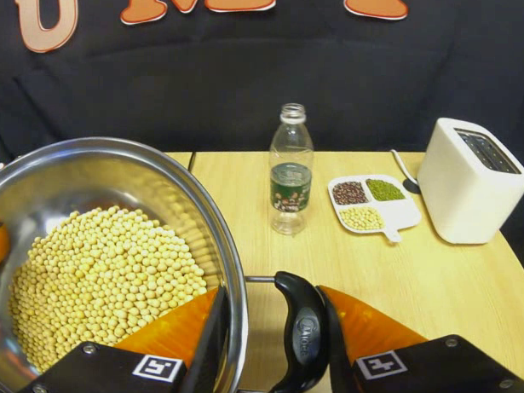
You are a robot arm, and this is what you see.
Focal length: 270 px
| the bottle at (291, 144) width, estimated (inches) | 2.1 |
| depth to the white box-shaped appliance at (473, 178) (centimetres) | 30.4 |
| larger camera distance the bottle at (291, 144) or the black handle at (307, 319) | bottle |
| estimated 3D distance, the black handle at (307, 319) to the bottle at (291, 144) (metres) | 0.256 |
